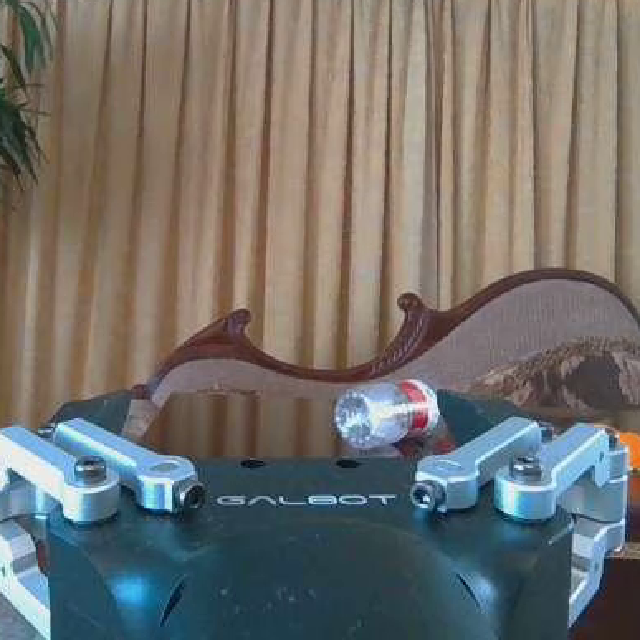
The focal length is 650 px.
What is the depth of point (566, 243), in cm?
273.0
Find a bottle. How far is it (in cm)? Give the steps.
Location: (384, 412)
Edge pixels: (380, 383), (392, 443)
Size in the image = sqrt((392 - 380)^2 + (443 - 383)^2) = 61 px
Actual size: about 6.1 cm
Distance from the camera = focal length * actual size / size in the image = 650 * 6.1 / 61 = 65.0 cm
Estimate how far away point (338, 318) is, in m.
2.654
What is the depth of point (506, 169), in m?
2.732
